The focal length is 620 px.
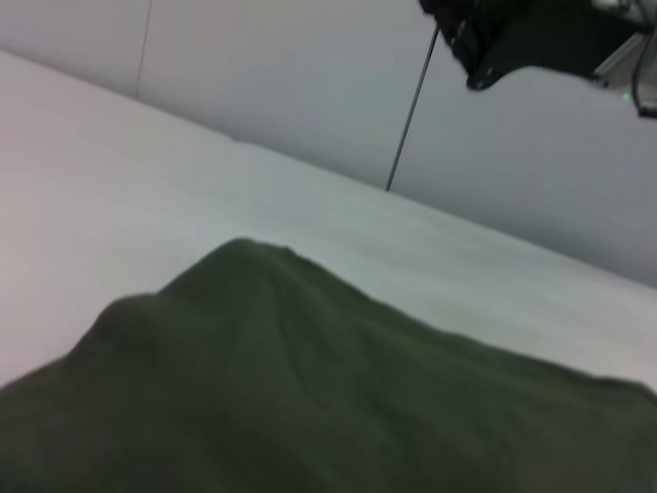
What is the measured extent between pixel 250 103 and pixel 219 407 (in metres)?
0.653

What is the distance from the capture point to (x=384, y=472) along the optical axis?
9.60 inches

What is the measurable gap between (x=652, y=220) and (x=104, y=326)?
655mm

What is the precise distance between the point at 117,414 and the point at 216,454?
0.040 m

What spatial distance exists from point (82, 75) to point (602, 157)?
28.30 inches

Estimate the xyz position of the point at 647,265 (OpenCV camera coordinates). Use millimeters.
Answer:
(377, 17, 733)

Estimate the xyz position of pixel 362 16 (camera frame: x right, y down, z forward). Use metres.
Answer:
(0.050, -0.286, 0.770)

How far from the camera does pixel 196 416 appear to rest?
0.243 m

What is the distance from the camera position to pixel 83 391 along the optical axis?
239 millimetres

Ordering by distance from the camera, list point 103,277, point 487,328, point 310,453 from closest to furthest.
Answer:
point 310,453 < point 103,277 < point 487,328

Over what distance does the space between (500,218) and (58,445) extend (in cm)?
64.7

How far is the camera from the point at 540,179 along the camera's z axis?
2.450ft

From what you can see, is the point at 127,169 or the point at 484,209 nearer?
the point at 127,169

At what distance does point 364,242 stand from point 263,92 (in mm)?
368

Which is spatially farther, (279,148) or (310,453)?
(279,148)

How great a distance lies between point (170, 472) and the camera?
8.40 inches

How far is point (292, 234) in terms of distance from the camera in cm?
52.4

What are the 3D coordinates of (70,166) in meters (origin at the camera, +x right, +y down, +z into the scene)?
(-0.215, -0.072, 0.538)

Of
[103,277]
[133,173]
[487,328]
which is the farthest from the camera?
[133,173]

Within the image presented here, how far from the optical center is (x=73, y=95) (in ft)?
2.618

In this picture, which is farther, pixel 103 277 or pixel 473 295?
pixel 473 295

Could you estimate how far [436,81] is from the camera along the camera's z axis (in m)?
0.758

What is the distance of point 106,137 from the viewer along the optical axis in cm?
65.7
